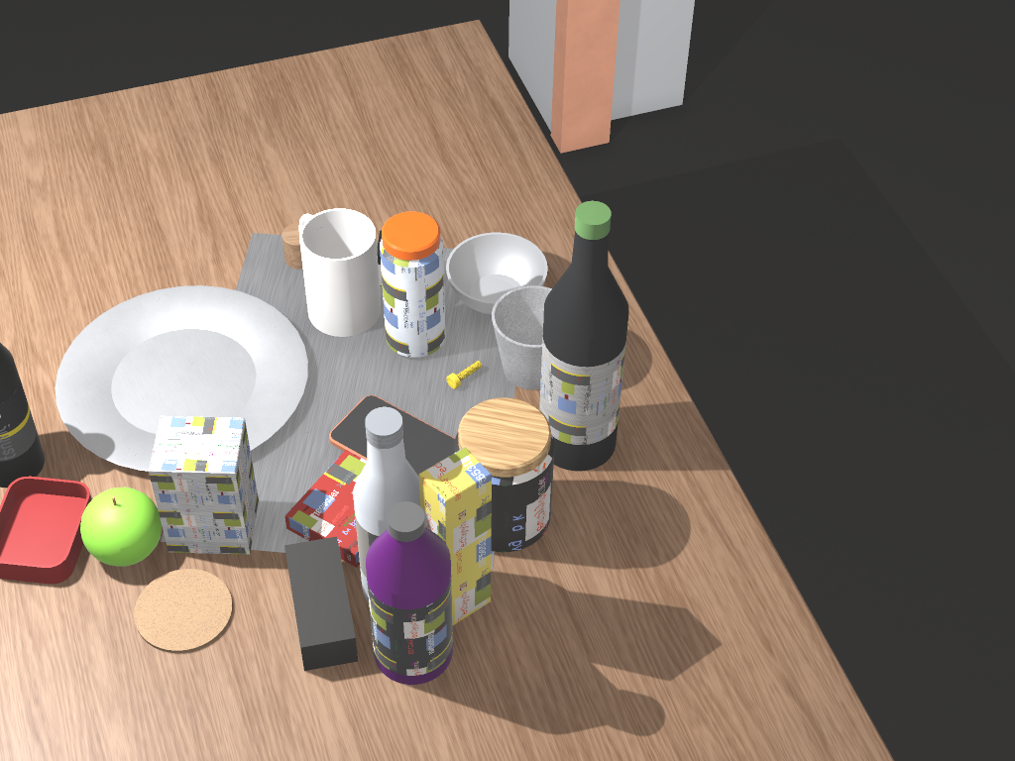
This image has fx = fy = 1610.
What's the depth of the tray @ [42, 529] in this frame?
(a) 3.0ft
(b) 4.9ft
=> (b)
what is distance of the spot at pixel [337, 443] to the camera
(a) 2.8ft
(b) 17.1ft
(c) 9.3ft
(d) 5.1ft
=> (d)
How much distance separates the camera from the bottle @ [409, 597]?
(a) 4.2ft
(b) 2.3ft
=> (a)
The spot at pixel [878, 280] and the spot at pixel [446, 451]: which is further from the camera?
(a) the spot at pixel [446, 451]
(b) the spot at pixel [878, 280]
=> (b)
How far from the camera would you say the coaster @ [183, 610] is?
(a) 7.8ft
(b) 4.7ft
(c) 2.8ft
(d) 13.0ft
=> (b)
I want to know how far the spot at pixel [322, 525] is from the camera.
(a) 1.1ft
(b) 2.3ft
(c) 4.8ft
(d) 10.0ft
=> (c)
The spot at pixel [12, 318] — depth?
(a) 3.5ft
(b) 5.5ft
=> (b)
